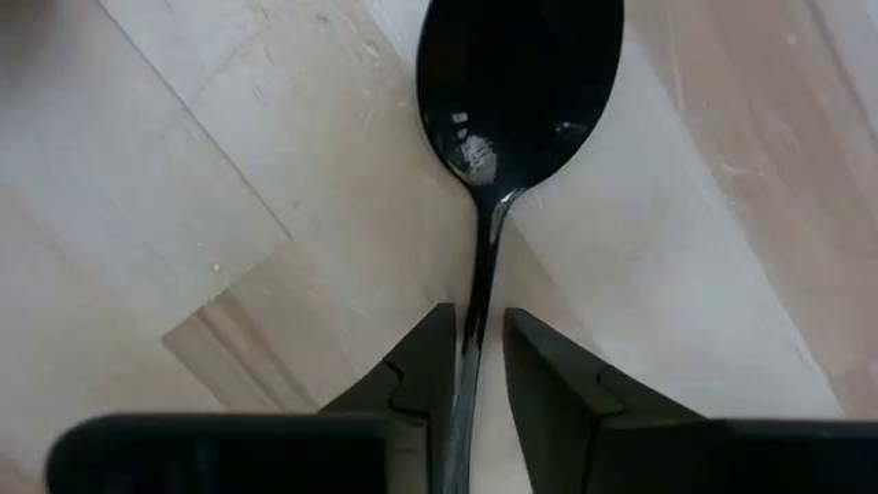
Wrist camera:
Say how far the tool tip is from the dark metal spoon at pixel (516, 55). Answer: approx. 6.2 cm
